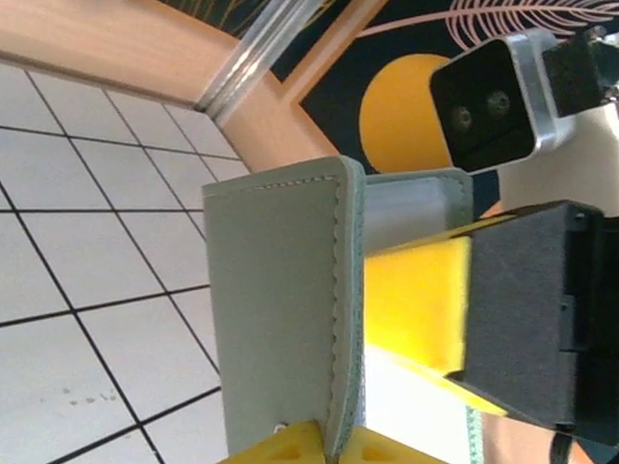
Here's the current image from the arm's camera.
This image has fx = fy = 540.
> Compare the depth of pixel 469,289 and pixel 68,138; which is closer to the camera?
Pixel 469,289
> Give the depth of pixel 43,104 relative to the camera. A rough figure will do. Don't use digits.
Fifty-five centimetres
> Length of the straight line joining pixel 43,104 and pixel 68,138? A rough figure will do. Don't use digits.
Five centimetres
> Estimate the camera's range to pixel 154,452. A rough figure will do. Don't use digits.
Thirty-six centimetres
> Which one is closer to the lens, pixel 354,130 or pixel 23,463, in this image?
Pixel 23,463
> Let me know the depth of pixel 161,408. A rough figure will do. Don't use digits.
Thirty-nine centimetres
